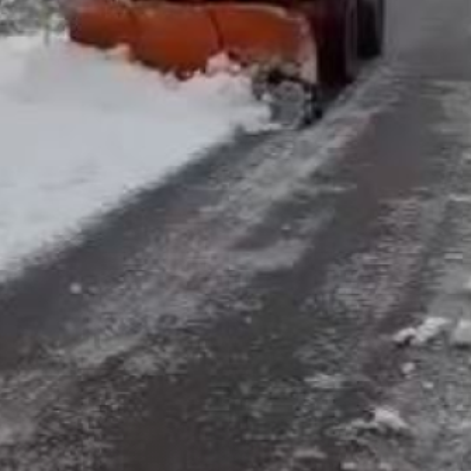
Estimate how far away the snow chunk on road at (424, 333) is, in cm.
588.7
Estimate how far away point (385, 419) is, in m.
4.88
